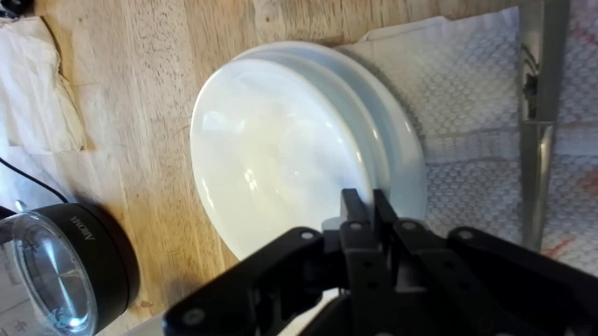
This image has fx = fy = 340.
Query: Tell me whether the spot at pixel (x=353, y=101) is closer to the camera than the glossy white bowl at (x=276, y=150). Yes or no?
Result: Yes.
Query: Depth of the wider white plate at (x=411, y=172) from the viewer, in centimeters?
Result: 19.2 centimeters.
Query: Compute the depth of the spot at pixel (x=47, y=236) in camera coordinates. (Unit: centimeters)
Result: 36.5 centimeters.
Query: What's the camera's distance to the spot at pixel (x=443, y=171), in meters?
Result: 0.197 meters.
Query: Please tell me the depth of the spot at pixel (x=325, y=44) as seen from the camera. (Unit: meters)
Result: 0.219 meters.
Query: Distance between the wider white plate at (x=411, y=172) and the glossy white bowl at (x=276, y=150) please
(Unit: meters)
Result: 0.082 meters.
